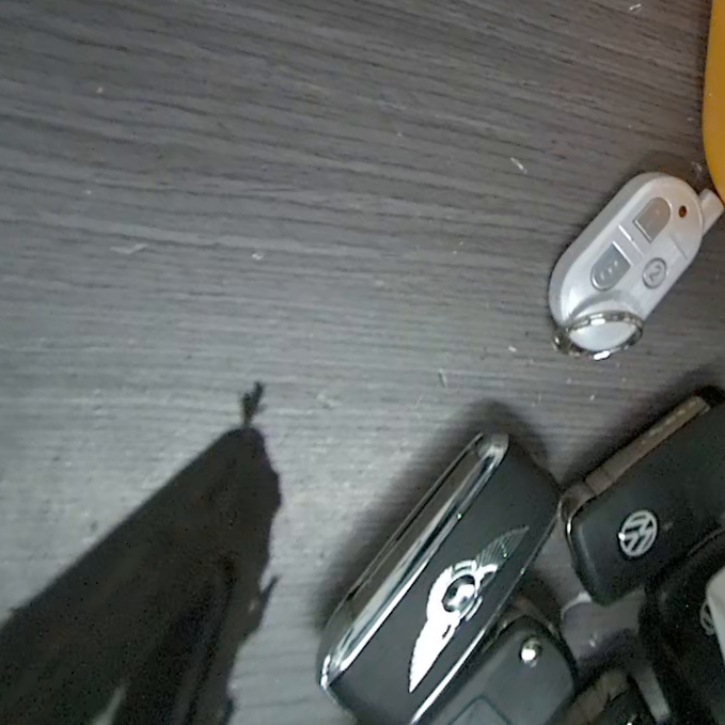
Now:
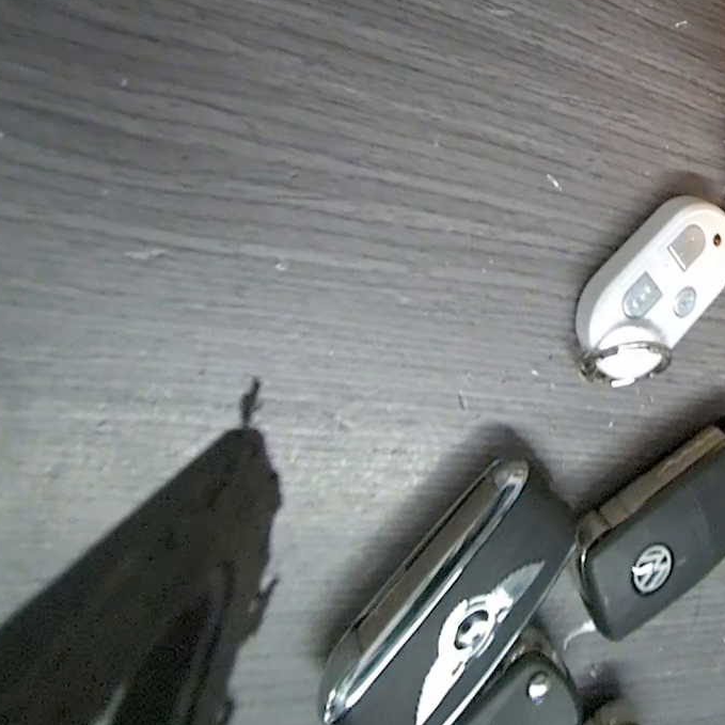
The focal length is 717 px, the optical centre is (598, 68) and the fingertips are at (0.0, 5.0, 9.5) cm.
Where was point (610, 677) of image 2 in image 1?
[609, 648]
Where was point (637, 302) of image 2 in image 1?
[605, 275]
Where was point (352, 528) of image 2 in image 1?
[343, 503]
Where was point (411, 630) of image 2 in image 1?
[400, 595]
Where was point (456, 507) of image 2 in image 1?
[442, 480]
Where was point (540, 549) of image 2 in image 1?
[523, 516]
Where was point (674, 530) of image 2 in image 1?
[657, 495]
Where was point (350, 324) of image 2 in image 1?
[328, 307]
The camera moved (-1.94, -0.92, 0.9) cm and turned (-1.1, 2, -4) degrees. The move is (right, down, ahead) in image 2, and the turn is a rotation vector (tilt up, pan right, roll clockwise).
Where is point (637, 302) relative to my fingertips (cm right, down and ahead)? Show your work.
Match in image 1: (605, 275)
Lens distortion: small
With the camera's turn undone = (605, 275) rotated by (1.1, -2, 4) degrees = (566, 259)
Disparity in x = 566 − 637 = -71 px
Pixels from centre = 566 − 598 = -32 px
Depth = (focal length × move right − pixels from centre × move ahead) / disparity = (717 × (-1.94) − (-32) × 0.9) / (-71) = (-1390.98 − (-28.8)) / (-71) = -1362.18 / (-71) = 19.2 cm
Right of the camera ≈ 1.0 cm
Down from the camera ≈ 5.9 cm
From the fingertips = (right, down, depth) − fingertips = (1.0, 5.9, 19.2) − (0.0, 5.0, 9.5) = (1.0, 0.9, 9.7) cm
Between the fingers? no
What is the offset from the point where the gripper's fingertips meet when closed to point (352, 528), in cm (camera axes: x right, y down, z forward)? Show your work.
Match in image 1: (343, 503)
Lens distortion: small
With the camera's turn undone = (343, 503) rotated by (1.1, -2, 4) degrees = (288, 471)
Disparity in x = 288 − 352 = -64 px
Pixels from centre = 288 − 598 = -310 px
Depth = (focal length × move right − pixels from centre × move ahead) / disparity = (717 × (-1.94) − (-310) × 0.9) / (-64) = (-1390.98 − (-279)) / (-64) = -1111.98 / (-64) = 17.4 cm
Right of the camera ≈ -6.0 cm
Down from the camera ≈ 10.5 cm
From the fingertips = (right, down, depth) − fingertips = (-6.0, 10.5, 17.4) − (0.0, 5.0, 9.5) = (-6.0, 5.5, 7.9) cm
Between the fingers? no
